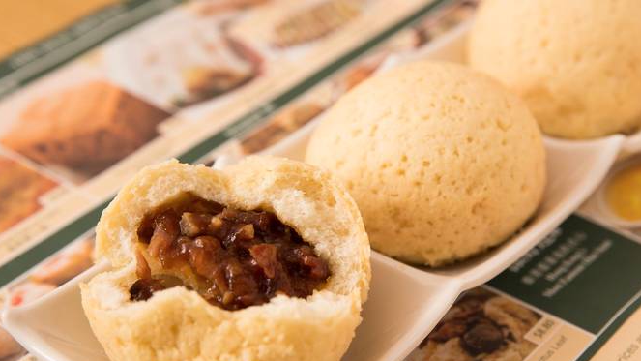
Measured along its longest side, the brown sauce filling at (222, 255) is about 45 mm.
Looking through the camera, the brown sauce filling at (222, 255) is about 315 mm away.
